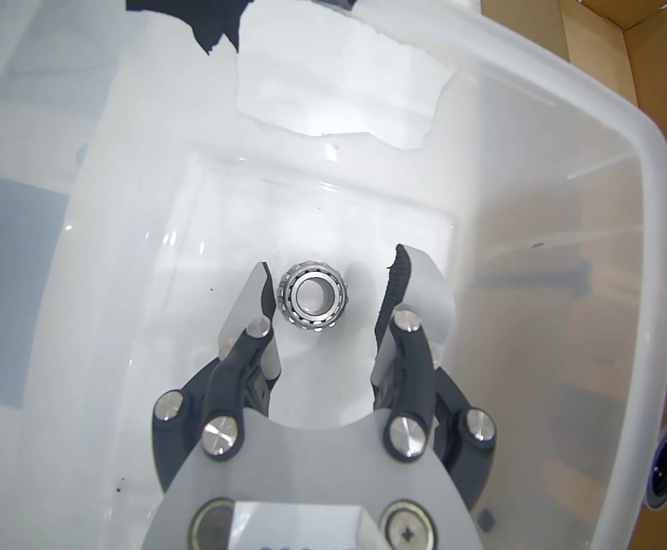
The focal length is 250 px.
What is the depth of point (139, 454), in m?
0.123
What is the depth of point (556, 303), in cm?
9.3
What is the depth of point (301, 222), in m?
0.147
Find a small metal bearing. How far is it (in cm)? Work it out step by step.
Pixel: (311, 291)
Opposite edges: (279, 282), (344, 308)
Span in pixels = √((344 - 279)² + (308 - 282)²) = 70 px
True span ≈ 3.8 cm
Distance = focal length × true span / span in pixels = 250 × 3.8 / 70 = 13.6 cm
